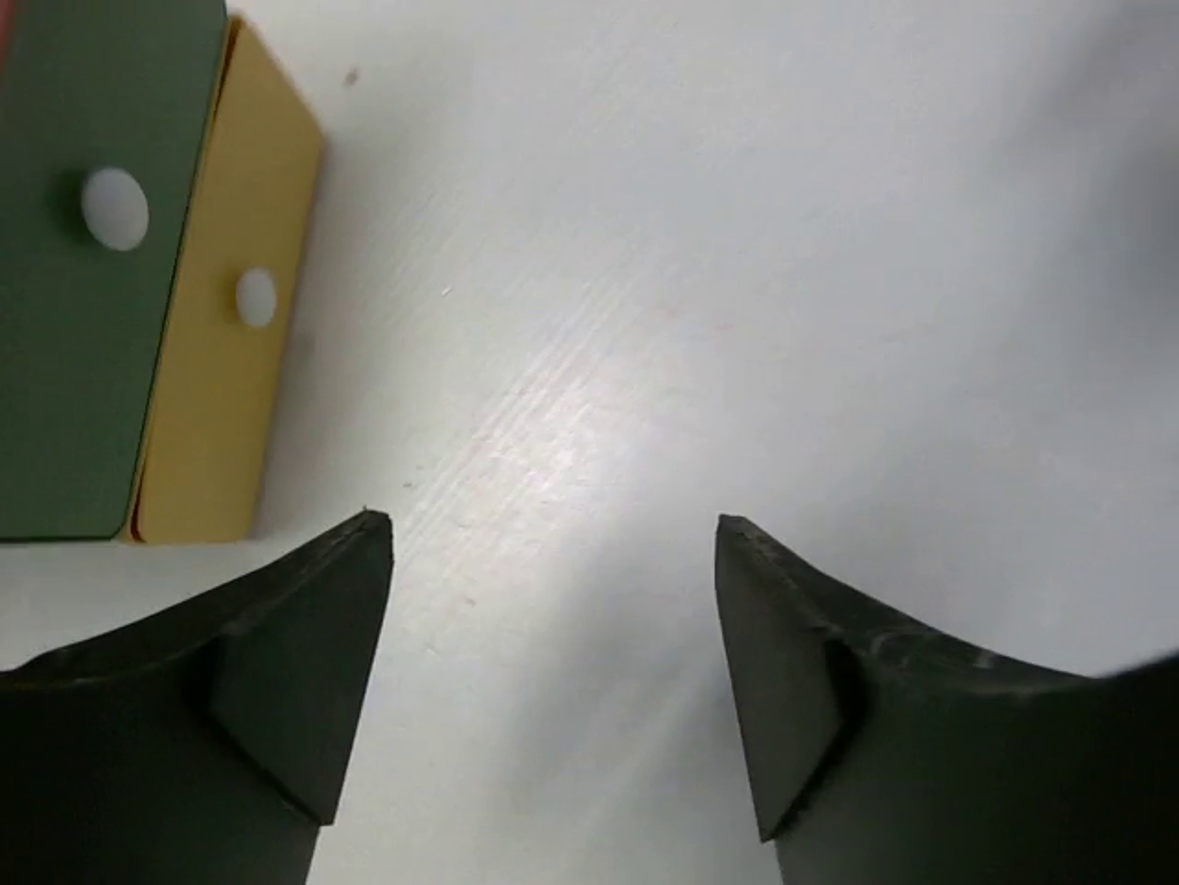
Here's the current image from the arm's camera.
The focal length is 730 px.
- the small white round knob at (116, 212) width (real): 1.7 cm
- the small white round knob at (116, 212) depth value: 19.6 cm
